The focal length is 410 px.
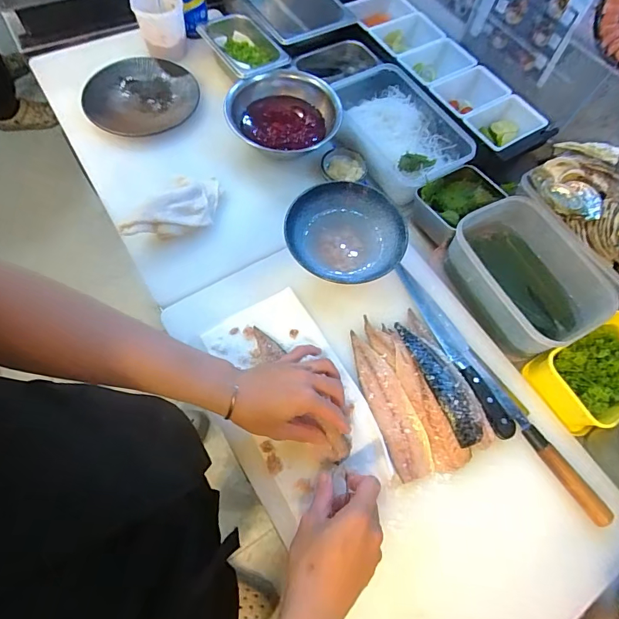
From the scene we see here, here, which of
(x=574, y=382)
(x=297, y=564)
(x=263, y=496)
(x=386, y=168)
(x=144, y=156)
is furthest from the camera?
(x=144, y=156)

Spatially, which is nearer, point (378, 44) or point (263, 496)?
point (263, 496)

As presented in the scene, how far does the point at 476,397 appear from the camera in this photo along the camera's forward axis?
0.541 m

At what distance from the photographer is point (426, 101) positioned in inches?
29.33

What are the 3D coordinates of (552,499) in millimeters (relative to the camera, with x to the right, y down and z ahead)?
(304, 238, 507)

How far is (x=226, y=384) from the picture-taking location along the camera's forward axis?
17.56 inches

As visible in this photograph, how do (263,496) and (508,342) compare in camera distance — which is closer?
(263,496)

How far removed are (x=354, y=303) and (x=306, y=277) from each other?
3.25 inches

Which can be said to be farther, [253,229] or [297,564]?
[253,229]

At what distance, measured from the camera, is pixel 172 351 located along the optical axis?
0.427 m

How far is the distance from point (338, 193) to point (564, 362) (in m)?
0.413

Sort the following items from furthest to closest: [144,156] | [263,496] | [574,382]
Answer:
[144,156], [574,382], [263,496]

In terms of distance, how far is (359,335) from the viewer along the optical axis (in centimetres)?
59.2

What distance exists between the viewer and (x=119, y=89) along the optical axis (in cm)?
74.7

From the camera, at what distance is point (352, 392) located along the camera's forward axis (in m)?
0.547

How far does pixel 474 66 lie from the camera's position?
2.505 ft

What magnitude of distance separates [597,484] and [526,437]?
0.313 ft

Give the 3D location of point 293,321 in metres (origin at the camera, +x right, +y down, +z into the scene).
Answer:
(-0.023, 0.018, 0.590)

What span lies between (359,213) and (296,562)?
0.461m

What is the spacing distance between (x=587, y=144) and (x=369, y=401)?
0.584m

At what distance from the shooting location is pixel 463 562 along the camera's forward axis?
1.592ft

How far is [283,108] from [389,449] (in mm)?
606

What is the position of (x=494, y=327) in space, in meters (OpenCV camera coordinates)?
(0.279, 0.027, 0.608)
